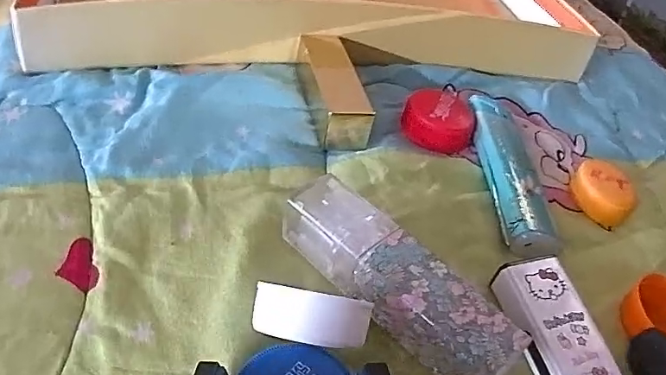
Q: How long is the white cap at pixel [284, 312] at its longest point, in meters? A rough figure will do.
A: Somewhere around 0.03 meters.
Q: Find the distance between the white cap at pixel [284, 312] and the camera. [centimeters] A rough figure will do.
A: About 13 centimeters.
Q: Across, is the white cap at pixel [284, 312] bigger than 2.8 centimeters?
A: No.
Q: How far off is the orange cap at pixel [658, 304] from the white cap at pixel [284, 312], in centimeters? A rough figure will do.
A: Roughly 14 centimeters in a straight line.
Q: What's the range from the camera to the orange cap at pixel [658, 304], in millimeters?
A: It's roughly 164 millimeters from the lens.
